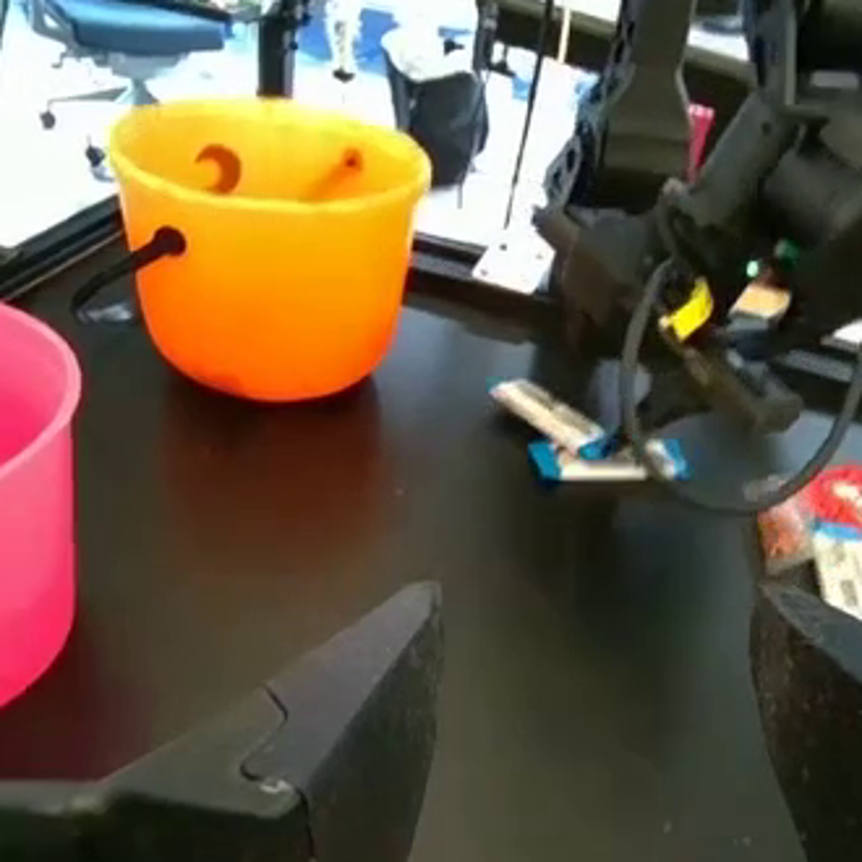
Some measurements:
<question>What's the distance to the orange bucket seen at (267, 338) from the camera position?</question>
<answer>0.454 metres</answer>
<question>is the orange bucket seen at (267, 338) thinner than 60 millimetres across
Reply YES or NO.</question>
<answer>NO</answer>
